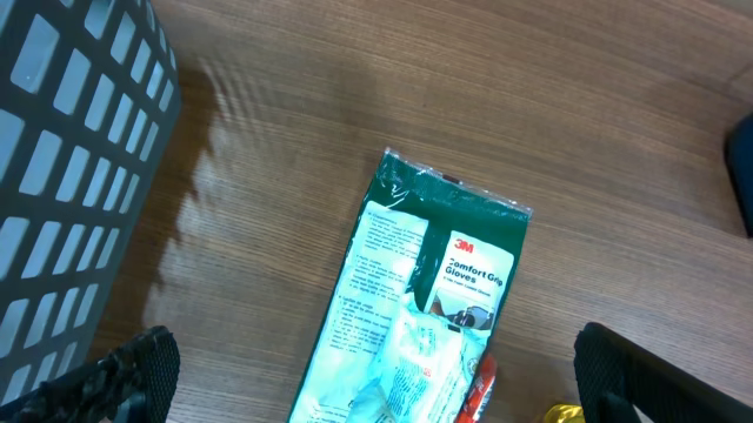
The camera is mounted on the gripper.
[request] what sideways move puts the gripper in line with the green glove package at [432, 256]? I need it in cm. Round it.
[reply] right by 4 cm
[request] How far forward until the jaws are level with the green glove package? I need it in cm. Round it.
[reply] 18 cm
